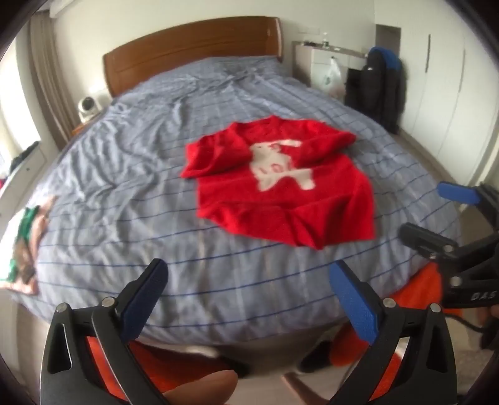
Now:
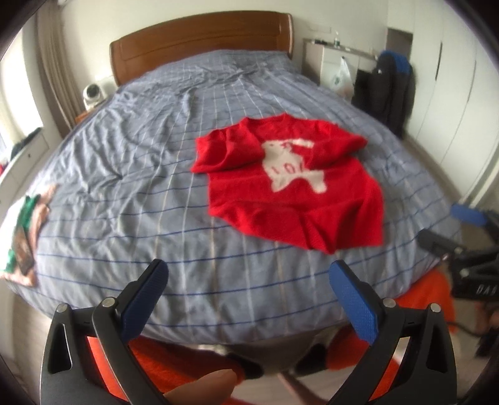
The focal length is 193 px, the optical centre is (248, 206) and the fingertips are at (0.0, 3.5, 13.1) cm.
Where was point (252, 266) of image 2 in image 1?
[240, 265]
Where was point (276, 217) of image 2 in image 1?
[262, 216]
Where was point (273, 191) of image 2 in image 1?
[260, 190]
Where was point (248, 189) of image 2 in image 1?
[235, 191]
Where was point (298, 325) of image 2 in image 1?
[292, 323]
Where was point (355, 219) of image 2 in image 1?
[343, 213]
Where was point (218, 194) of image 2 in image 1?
[207, 196]
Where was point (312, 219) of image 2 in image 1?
[299, 215]
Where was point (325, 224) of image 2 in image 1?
[312, 220]
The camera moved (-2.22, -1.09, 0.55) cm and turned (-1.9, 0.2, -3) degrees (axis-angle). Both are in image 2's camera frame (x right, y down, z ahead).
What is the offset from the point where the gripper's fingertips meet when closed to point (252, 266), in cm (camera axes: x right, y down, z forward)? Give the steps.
Match in image 1: (240, 265)
Lens distortion: small
Without the rotation = (240, 265) rotated by (1.9, -0.2, 3) degrees = (237, 258)
Shift in x = 237 - 252 = -15 px
Pixels from centre = 237 - 248 = -11 px
Depth = (focal length * move right - pixels from centre * move ahead) / shift = (193 * (-2.22) - (-11) * 0.55) / (-15) = (-428.46 - (-6.05)) / (-15) = -422.41 / (-15) = 28.2 cm
Right of the camera ~ 0.6 cm
Down from the camera ~ 9.1 cm
From the fingertips = (right, down, depth) - fingertips = (0.6, 9.1, 28.2) - (0.0, 3.5, 13.1) = (0.6, 5.6, 15.1) cm
Between the fingers? no
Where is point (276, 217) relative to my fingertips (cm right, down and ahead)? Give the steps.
Match in image 1: (262, 216)
Lens distortion: small
Without the rotation = (262, 216) rotated by (1.9, -0.2, 3) degrees = (261, 210)
Shift in x = 261 - 276 = -15 px
Pixels from centre = 261 - 248 = 13 px
Depth = (focal length * move right - pixels from centre * move ahead) / shift = (193 * (-2.22) - 13 * 0.55) / (-15) = (-428.46 - 7.15) / (-15) = -435.61 / (-15) = 29.0 cm
Right of the camera ~ 4.3 cm
Down from the camera ~ 1.8 cm
From the fingertips = (right, down, depth) - fingertips = (4.3, 1.8, 29.0) - (0.0, 3.5, 13.1) = (4.3, -1.7, 15.9) cm
Between the fingers? no
